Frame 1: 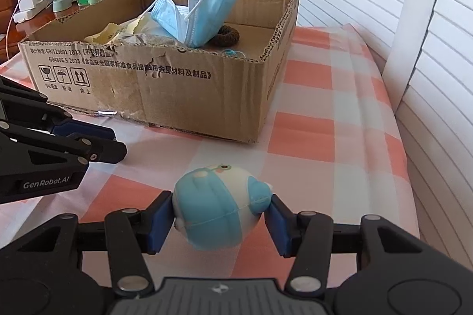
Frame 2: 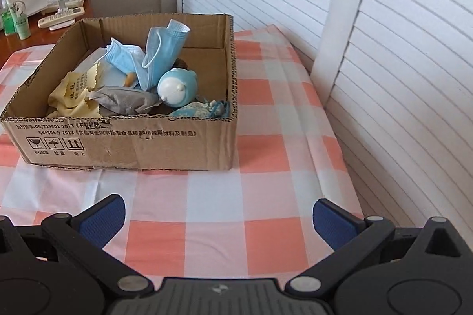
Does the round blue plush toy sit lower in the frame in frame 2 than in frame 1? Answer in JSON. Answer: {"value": "no"}
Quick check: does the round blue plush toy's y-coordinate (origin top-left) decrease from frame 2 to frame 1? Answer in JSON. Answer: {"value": "no"}
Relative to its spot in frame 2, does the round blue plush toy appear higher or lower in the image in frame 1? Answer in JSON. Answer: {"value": "lower"}
